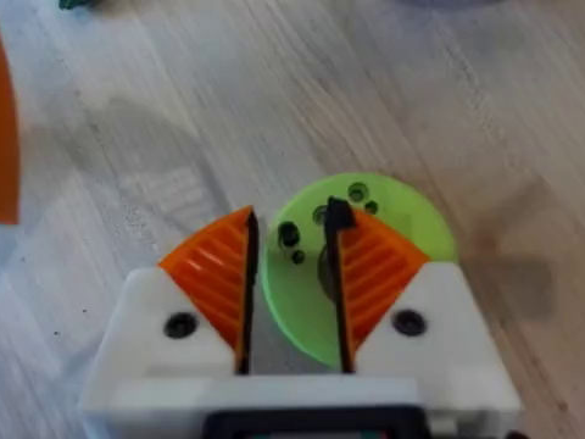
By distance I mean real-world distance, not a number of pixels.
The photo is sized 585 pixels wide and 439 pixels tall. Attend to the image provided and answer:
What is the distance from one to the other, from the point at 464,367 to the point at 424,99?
15.9 centimetres

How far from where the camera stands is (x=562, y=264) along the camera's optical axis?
22.7 cm

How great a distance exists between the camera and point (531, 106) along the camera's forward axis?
238 mm

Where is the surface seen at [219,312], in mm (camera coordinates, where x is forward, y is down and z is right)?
(152, 32, -25)

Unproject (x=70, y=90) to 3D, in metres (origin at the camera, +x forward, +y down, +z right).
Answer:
(0.244, -0.072, -0.124)

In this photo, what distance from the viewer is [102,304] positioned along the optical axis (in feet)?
0.751

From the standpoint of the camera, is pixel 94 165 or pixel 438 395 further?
pixel 94 165

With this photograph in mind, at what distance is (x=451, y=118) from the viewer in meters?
0.238

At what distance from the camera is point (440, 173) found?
0.769ft

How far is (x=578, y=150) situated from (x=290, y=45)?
0.530 feet

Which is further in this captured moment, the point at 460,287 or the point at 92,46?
the point at 92,46

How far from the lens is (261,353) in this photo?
0.212 meters

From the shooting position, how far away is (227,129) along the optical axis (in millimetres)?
239

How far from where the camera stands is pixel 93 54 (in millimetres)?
247

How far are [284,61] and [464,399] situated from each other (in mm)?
192

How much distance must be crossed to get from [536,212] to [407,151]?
72 millimetres

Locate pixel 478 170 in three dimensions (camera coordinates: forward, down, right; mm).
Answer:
(234, -26, 97)

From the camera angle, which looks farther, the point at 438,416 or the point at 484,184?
the point at 484,184

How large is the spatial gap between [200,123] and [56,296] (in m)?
0.118

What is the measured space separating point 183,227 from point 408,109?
135 mm

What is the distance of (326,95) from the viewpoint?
0.241m

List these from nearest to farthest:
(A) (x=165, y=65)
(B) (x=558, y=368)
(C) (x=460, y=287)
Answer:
(C) (x=460, y=287) → (B) (x=558, y=368) → (A) (x=165, y=65)

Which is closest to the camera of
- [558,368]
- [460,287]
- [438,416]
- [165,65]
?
[438,416]
